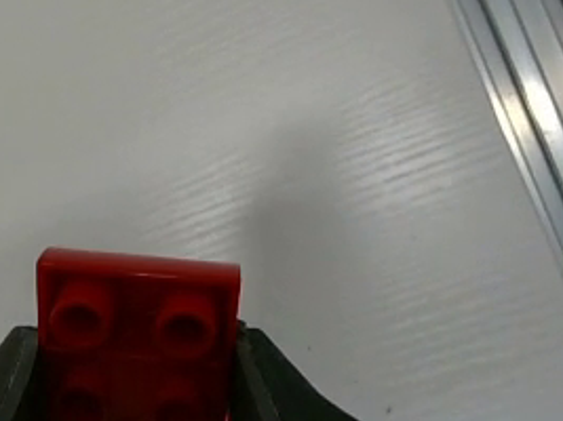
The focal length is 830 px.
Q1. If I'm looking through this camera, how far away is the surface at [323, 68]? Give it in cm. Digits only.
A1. 34.3

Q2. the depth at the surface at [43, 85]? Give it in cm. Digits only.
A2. 34.7

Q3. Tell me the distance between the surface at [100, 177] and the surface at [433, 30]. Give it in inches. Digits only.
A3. 5.8

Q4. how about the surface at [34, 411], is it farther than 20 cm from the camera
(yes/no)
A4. no

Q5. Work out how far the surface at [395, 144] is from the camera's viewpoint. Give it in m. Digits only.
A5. 0.344

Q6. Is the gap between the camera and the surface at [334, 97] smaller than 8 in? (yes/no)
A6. no

